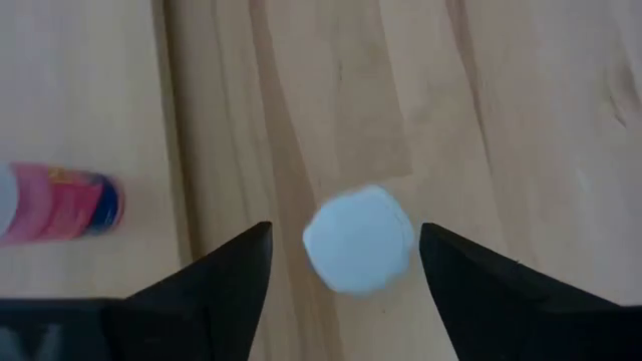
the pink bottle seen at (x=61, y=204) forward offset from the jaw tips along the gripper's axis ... 0.05 m
